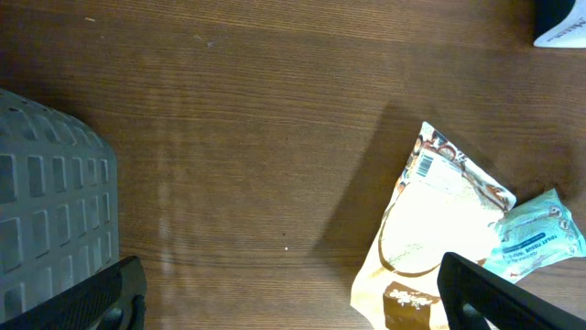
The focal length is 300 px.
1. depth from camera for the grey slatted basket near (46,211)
~0.203 m
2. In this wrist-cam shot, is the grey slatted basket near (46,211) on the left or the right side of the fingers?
Left
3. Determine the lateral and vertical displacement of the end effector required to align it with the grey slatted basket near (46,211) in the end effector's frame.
0.170 m to the left and 0.046 m down
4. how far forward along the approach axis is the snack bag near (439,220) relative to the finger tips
~0.189 m
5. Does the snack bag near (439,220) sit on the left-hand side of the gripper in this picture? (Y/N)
N
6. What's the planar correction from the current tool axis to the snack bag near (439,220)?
0.157 m to the right and 0.120 m down
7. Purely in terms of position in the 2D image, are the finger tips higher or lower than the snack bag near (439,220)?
Lower
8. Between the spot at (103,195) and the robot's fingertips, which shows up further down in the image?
The robot's fingertips
